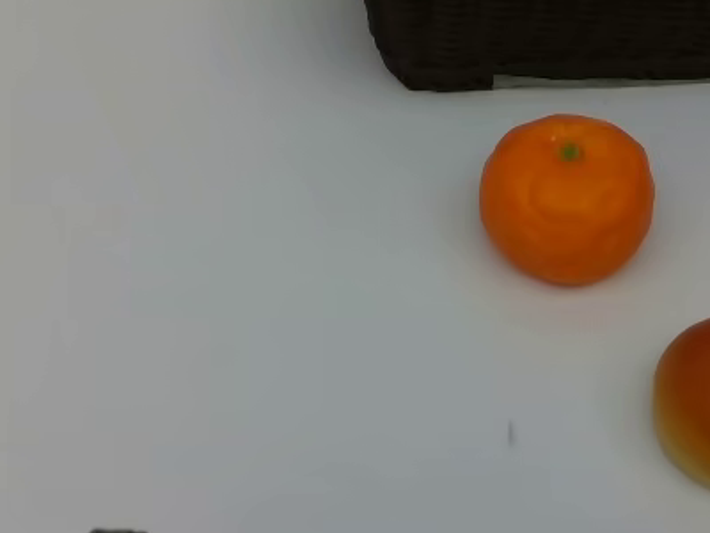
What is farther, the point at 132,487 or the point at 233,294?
the point at 233,294

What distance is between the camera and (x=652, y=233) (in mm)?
445

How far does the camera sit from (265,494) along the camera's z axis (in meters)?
0.380

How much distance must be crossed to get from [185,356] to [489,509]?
130 millimetres

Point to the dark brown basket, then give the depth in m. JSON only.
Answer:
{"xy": [631, 22], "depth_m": 0.464}

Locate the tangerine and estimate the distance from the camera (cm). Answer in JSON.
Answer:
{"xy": [568, 196], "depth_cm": 40.7}

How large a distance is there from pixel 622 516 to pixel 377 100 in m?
0.228

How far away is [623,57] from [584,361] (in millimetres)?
155

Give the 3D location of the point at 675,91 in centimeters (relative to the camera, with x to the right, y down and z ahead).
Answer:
(15.0, -8.2, 49.8)

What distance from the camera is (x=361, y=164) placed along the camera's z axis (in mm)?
477

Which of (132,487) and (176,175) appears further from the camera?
(176,175)

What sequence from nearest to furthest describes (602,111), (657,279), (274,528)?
(274,528) < (657,279) < (602,111)

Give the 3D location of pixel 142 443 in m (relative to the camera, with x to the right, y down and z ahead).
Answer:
(-0.076, 0.064, 0.395)

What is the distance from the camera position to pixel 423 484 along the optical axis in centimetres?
37.9

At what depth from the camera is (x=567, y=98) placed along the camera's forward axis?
49.8 centimetres

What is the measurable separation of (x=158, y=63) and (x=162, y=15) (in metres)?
0.035

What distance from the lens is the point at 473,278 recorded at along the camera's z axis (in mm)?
435

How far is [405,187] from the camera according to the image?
1.534 feet

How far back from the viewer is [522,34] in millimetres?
472
